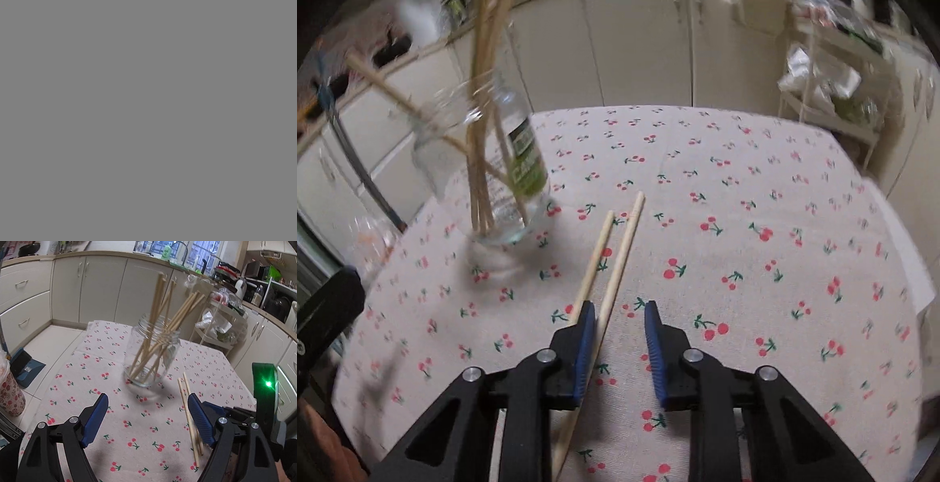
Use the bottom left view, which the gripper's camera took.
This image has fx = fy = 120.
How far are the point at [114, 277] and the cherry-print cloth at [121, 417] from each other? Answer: Approx. 103.6 cm
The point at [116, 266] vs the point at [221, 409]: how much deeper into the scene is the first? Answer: Approx. 58.0 cm
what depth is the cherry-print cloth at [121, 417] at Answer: Approx. 16.8 cm
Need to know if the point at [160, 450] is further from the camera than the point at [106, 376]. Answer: No
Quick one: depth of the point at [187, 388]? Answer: Approx. 26.0 cm
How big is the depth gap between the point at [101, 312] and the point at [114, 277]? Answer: Approx. 20.2 cm
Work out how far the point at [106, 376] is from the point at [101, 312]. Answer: Approx. 98.8 cm
